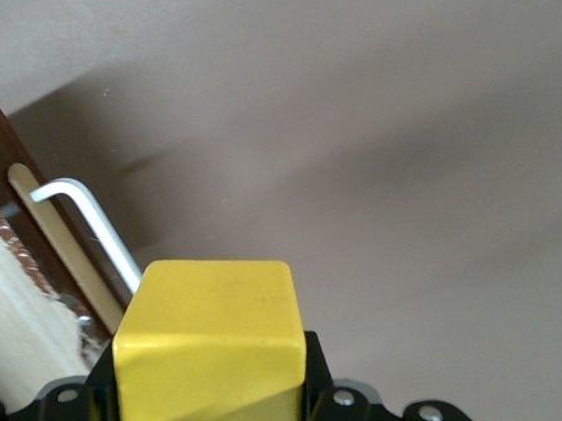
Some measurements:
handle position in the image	(93, 221)
